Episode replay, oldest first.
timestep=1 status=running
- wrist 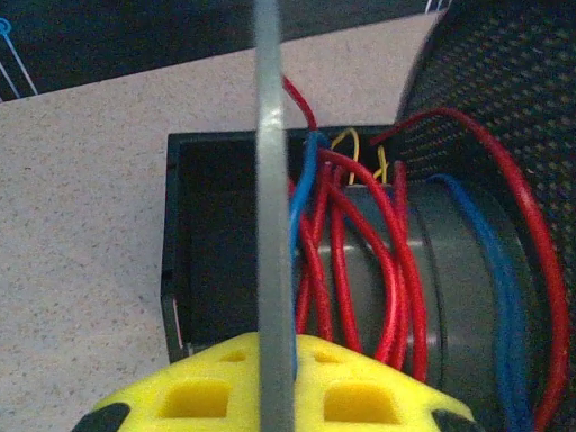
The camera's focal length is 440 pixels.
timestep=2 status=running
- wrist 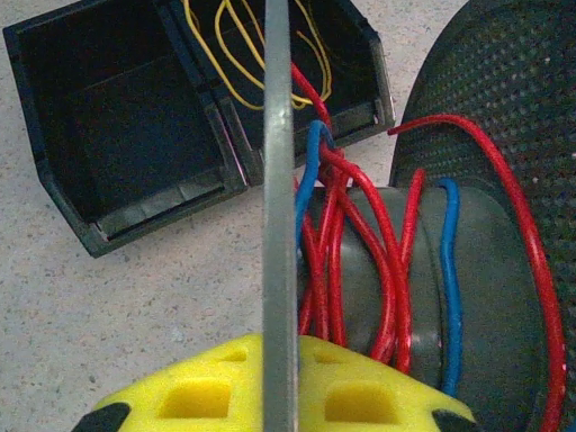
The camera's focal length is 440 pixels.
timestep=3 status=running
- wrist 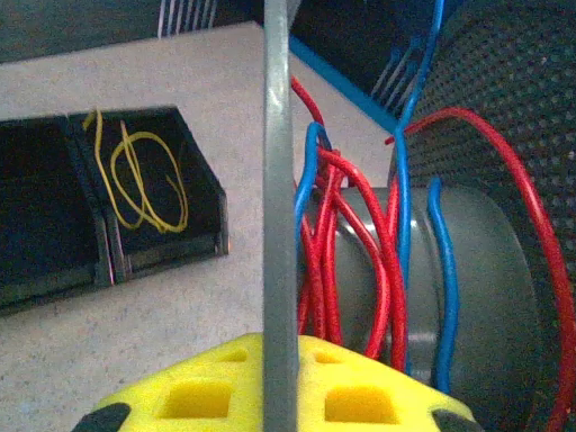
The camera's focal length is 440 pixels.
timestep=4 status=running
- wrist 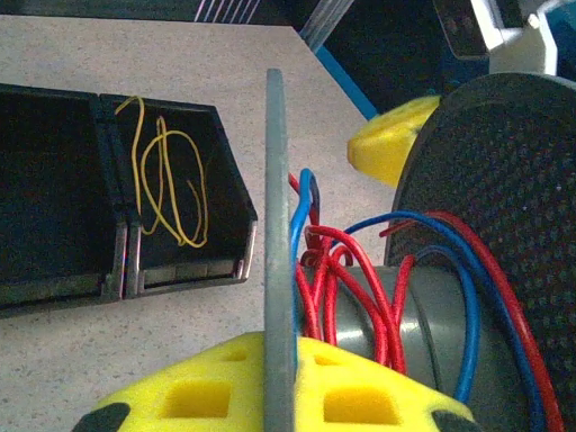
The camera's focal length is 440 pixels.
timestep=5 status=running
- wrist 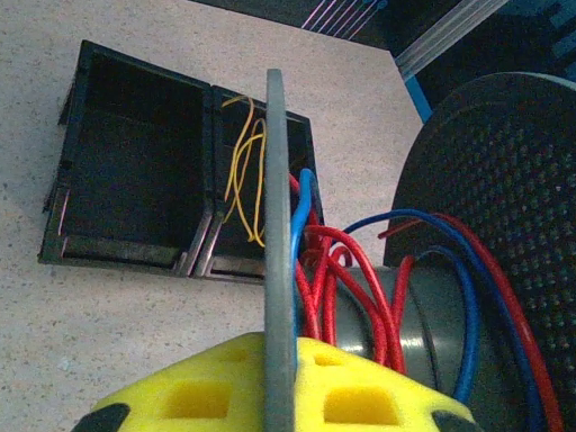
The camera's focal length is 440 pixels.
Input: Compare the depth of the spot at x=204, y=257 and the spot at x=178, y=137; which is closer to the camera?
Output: The spot at x=204, y=257.
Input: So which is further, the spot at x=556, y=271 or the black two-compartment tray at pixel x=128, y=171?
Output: The black two-compartment tray at pixel x=128, y=171.
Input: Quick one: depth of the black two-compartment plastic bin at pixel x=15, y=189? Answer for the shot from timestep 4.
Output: 37.8 cm.
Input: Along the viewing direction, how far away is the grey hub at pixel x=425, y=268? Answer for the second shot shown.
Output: 10.6 cm.
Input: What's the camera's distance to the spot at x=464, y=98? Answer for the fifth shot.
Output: 13.3 cm.
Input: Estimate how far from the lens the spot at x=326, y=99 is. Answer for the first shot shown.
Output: 49.2 cm.
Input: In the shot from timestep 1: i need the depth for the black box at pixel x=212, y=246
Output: 38.6 cm.
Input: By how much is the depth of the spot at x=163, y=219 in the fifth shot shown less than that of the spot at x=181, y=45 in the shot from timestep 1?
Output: 6.9 cm.
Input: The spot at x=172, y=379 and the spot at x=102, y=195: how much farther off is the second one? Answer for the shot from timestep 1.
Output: 33.6 cm.
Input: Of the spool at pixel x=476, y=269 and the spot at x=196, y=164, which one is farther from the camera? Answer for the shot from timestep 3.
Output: The spot at x=196, y=164.
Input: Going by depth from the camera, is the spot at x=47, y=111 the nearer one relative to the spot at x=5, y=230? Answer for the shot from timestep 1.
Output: No.
